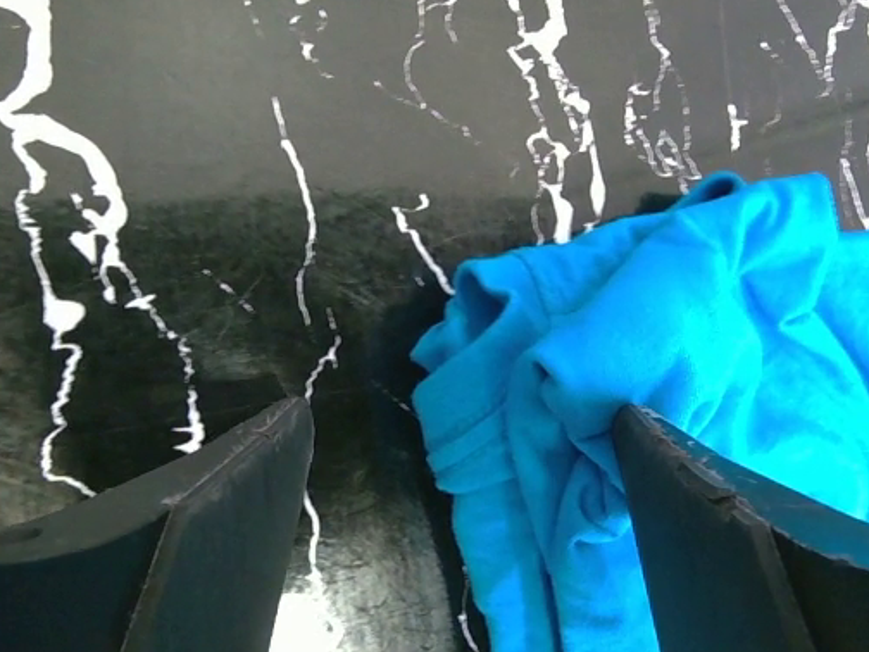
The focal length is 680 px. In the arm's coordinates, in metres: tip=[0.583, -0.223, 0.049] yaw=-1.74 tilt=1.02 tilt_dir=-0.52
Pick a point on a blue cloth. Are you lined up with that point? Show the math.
Blue cloth: pixel (783, 335)
Spot straight below the gripper: (447, 417)
Offset right in the picture: about 0.095 m
Offset up in the picture: about 0.021 m
Picture right, in the arm's axes = (cos(yaw), sin(yaw)) = (cos(-1.74), sin(-1.74)) = (-0.168, -0.986)
Picture up, in the arm's axes = (-sin(yaw), cos(yaw)) = (0.986, -0.168)
Move = offset right * picture right + offset up * picture up = 0.095 * (-0.168, -0.986) + 0.021 * (0.986, -0.168) = (0.005, -0.097) m
New position = tip + move = (0.583, -0.223) + (0.005, -0.097) = (0.588, -0.320) m
Distance to move = sqrt(0.005^2 + (-0.097)^2) = 0.097 m
Lined up (within 0.02 m)? 0.097 >= 0.02, so no
